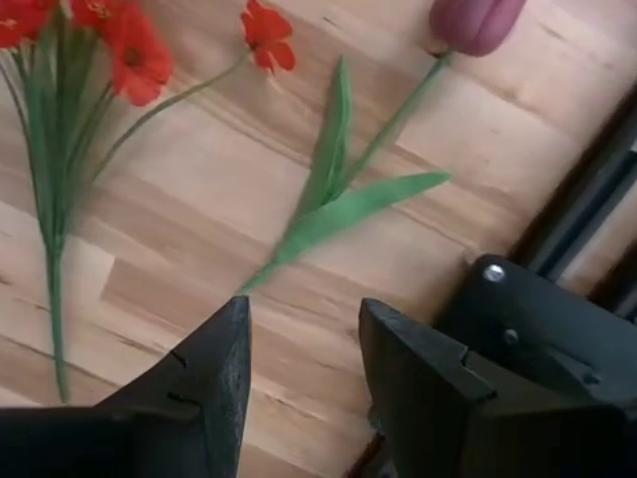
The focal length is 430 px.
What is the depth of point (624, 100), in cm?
21.0
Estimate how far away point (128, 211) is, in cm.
25.0
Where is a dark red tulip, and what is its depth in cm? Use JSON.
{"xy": [470, 21], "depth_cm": 17.9}
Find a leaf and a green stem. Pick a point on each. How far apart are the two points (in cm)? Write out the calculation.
Leaf: at (332, 145), depth: about 22.1 cm
Green stem: at (409, 106), depth: about 21.9 cm
Difference across the image: about 4.4 cm
Depth difference = 22.1 - 21.9 = 0.2 cm
Total distance = sqrt(difference across the image^2 + depth difference^2) = sqrt(4.4^2 + 0.2^2) = 4.4 cm
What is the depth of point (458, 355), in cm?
7.3
